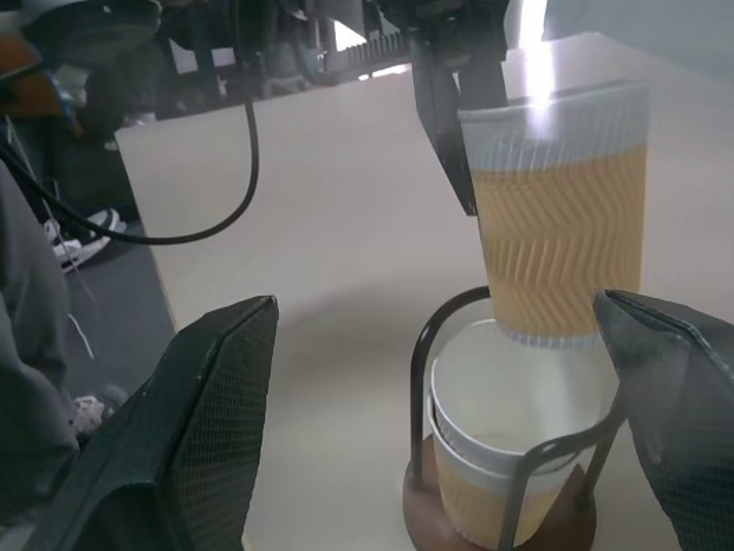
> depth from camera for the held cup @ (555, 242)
18.4 cm
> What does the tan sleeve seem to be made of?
It seems to be made of corrugated paper or cardboard.
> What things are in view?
In view are paper cups, a dark wire holder on a brown base, robot grippers, a pale table, a black cable, and part of a person with shoes.
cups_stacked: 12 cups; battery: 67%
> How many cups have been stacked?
12 cups
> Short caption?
Gripper holding a cup over a holder
